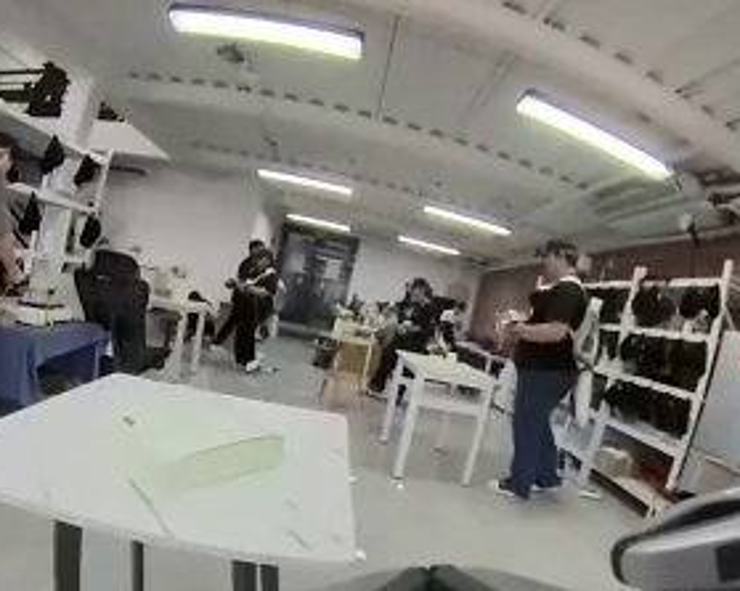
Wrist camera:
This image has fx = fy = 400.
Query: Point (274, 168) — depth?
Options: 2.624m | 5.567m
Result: 5.567m
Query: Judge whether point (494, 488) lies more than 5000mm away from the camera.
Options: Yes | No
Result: No
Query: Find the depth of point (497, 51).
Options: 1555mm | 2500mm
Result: 2500mm
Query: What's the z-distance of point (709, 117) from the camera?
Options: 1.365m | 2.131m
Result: 2.131m
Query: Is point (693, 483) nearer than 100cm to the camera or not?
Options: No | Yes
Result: No
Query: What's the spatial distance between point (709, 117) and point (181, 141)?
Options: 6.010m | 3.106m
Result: 6.010m
